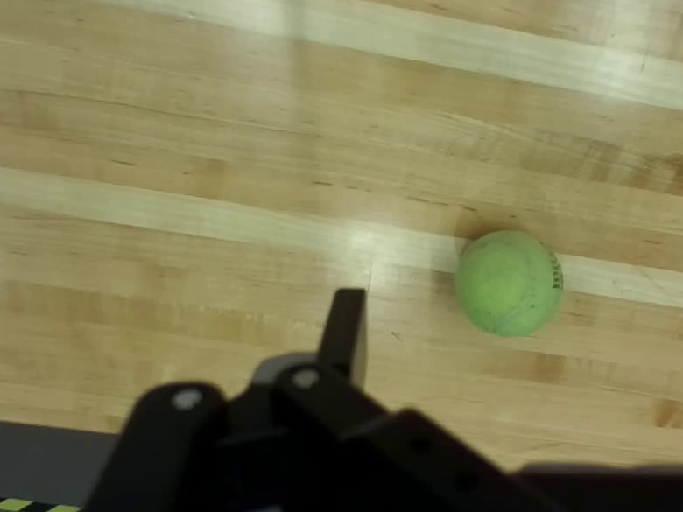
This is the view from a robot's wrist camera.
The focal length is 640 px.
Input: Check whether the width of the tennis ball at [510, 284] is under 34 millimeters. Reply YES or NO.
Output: NO.
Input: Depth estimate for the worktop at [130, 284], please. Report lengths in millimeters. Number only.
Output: 416
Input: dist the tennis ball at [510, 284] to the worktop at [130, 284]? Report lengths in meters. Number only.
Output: 0.245
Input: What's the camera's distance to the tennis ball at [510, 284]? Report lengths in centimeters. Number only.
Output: 36.4
